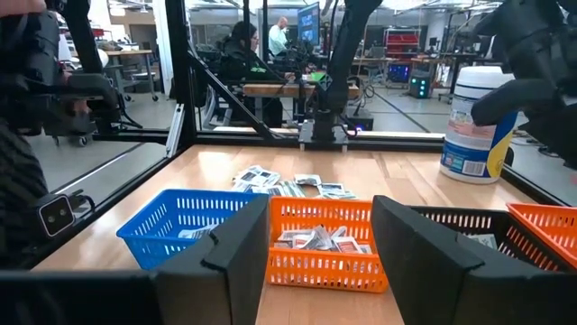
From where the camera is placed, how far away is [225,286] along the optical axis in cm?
6.0

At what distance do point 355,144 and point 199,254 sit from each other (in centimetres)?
71.5

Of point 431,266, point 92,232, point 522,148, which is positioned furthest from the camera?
point 522,148

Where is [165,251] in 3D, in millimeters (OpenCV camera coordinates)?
(-127, 92, 309)

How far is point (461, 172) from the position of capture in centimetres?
56.1

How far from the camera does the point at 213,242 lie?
0.231 feet

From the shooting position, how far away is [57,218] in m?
0.38

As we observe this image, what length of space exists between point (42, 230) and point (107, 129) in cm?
51.4

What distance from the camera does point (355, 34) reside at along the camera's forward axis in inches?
23.56

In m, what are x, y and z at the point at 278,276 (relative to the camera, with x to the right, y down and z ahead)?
(-0.008, 0.119, 0.310)

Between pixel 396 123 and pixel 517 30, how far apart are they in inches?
109.75

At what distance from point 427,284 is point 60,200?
45.9 cm

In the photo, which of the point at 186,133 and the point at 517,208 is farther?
the point at 186,133

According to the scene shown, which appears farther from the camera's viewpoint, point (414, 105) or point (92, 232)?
point (414, 105)

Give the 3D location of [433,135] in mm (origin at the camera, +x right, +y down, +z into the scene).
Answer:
(386, -74, 766)

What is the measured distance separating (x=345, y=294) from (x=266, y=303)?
0.08 meters

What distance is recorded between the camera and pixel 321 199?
14.99 inches

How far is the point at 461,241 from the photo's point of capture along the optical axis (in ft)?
0.22

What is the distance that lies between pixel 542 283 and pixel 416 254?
3.4 centimetres

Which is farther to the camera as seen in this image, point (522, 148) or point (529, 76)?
point (522, 148)

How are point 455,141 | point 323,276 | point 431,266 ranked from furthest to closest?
1. point 455,141
2. point 323,276
3. point 431,266

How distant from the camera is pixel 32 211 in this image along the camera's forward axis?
35.4 centimetres

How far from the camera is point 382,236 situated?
0.10m
